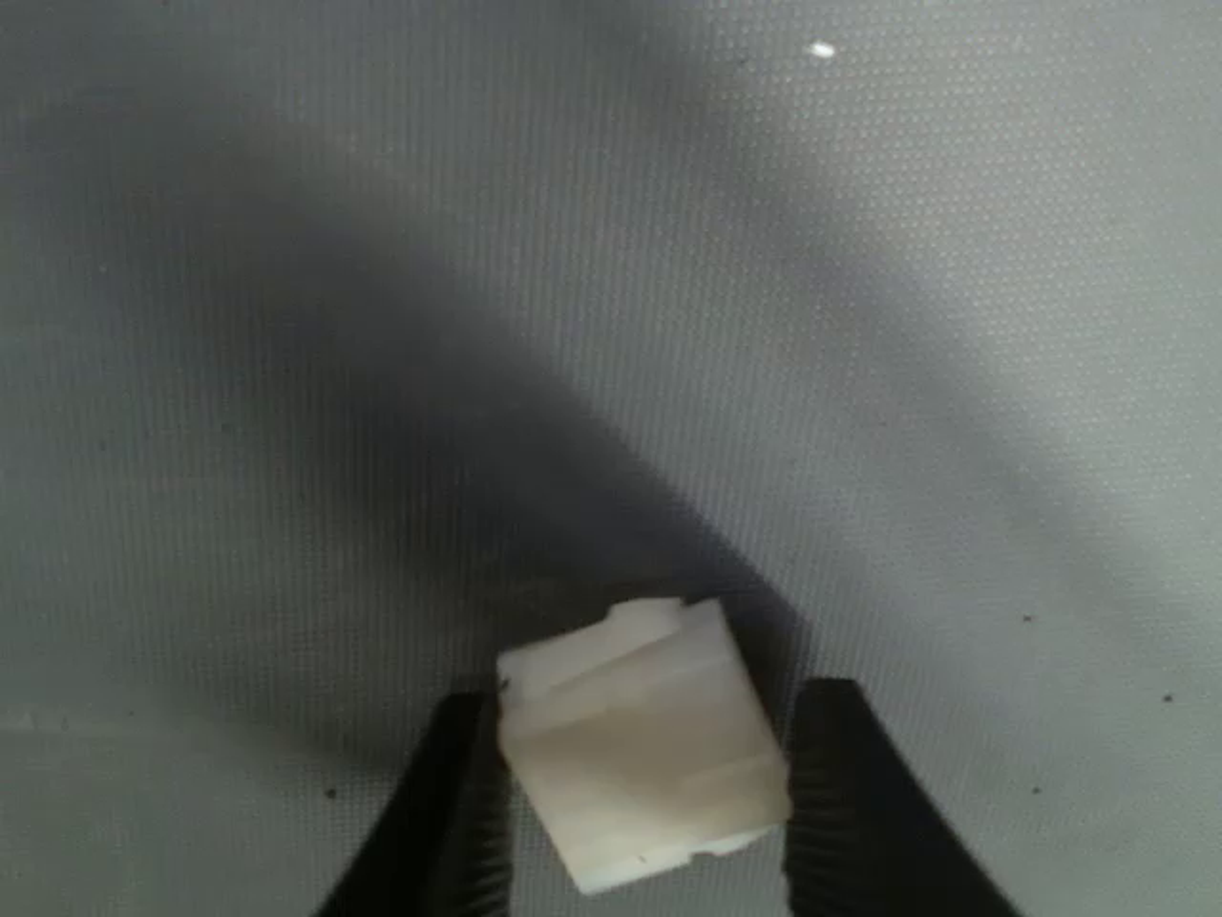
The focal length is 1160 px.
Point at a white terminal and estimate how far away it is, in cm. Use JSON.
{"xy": [638, 744], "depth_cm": 11.6}
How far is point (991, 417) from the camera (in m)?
0.118
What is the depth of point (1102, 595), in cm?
12.8
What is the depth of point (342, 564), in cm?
12.1
